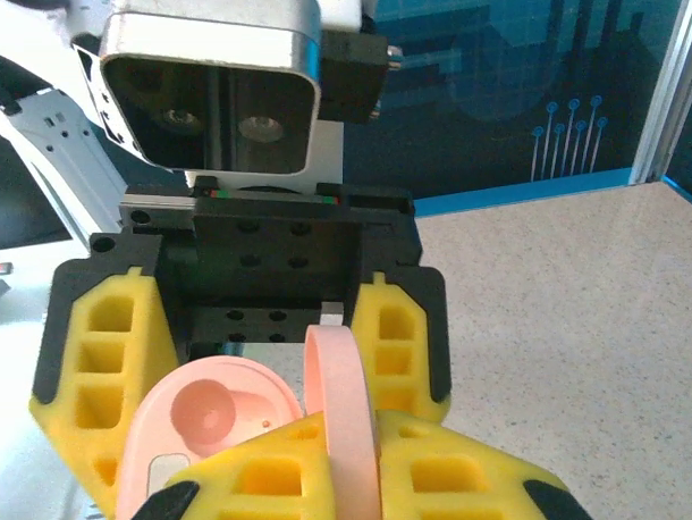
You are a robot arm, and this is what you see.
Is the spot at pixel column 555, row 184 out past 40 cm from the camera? Yes
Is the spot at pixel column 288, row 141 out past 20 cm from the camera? No
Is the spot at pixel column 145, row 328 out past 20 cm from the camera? No
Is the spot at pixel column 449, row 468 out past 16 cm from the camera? No
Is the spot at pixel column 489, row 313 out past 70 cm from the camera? No
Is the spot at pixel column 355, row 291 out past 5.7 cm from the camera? Yes
